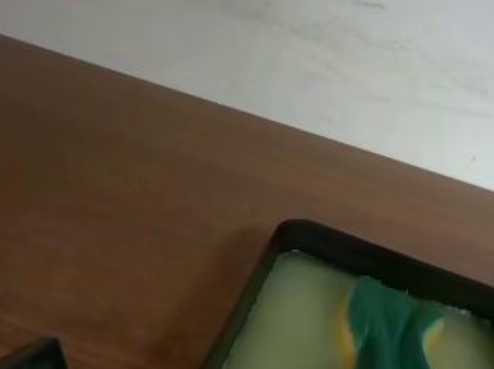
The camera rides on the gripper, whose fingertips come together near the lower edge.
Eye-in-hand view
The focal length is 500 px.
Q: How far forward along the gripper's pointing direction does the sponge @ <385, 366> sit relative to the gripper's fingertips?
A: About 147 mm, forward only.
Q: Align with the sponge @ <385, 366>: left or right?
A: I'd say right.
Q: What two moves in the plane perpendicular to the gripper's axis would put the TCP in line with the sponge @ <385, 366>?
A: It's 40 mm right and 155 mm down.
